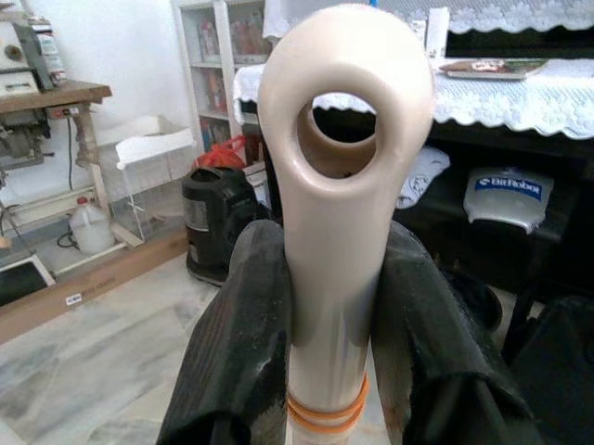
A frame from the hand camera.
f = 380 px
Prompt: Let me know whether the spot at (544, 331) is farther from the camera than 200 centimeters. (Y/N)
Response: N

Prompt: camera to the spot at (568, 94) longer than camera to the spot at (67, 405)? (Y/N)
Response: N

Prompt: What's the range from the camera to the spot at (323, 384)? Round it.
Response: 9 centimeters

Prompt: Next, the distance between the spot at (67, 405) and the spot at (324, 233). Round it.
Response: 119 centimeters

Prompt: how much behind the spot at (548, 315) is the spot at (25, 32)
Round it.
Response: 31 centimeters

